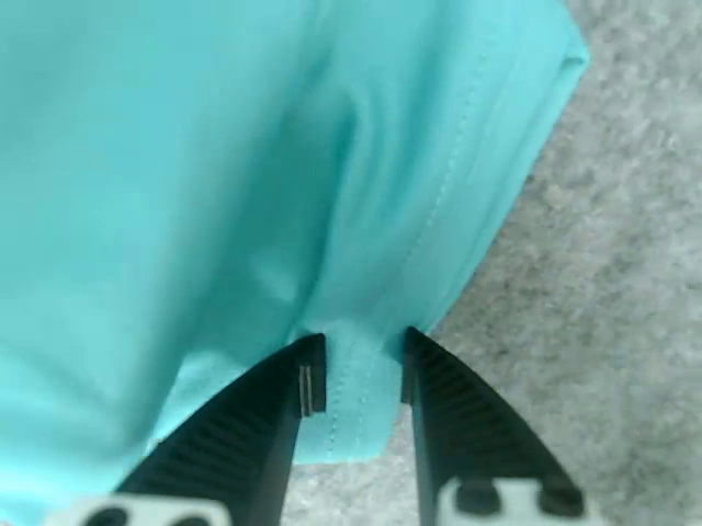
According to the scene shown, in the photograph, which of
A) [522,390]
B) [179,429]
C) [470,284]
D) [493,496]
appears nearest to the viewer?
[493,496]

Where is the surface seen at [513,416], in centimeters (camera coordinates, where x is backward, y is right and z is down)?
(-9.5, 3.2, 2.9)

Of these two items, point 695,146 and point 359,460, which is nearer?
point 695,146

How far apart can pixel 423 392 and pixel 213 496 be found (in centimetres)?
4.5

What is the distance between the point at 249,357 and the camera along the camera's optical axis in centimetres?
12.9

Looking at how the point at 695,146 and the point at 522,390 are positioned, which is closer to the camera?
the point at 695,146

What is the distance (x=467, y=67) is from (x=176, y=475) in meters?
0.091

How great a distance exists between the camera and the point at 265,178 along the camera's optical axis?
0.107 m

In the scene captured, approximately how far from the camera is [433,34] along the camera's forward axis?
0.093 meters

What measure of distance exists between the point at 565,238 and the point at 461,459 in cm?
6.1

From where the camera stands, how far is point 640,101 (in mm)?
104

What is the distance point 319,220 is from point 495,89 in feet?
0.149

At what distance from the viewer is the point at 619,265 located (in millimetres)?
123

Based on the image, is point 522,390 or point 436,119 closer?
point 436,119

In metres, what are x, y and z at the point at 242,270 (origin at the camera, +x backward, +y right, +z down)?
(-0.118, -0.025, 0.001)

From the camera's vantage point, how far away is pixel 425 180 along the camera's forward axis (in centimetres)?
10.4

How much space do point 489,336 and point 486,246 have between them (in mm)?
29

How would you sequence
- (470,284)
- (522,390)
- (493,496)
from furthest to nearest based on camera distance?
1. (522,390)
2. (470,284)
3. (493,496)

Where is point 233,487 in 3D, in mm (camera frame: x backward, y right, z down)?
(-84, -19, 38)

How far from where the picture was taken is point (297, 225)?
113 mm

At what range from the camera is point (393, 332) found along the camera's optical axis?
0.401 feet

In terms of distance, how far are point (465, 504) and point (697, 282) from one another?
3.79 inches

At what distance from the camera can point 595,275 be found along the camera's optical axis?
0.124 metres
